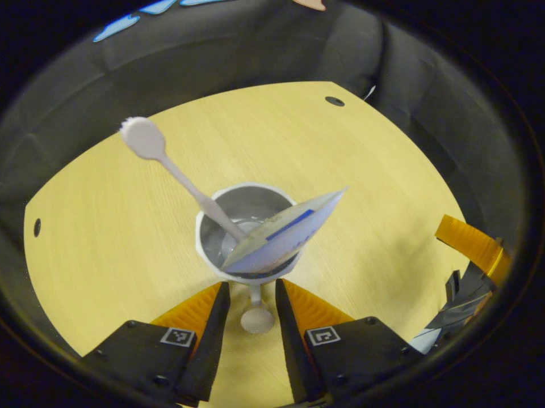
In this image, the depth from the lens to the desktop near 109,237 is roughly 0.20 metres.
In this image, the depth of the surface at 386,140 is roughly 0.39 metres.
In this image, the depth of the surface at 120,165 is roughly 0.27 metres.
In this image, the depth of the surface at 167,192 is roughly 0.25 metres.
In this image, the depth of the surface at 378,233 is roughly 0.26 metres.
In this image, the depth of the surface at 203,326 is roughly 0.08 metres.
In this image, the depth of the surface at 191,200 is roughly 0.25 metres.
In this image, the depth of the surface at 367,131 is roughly 0.39 metres.
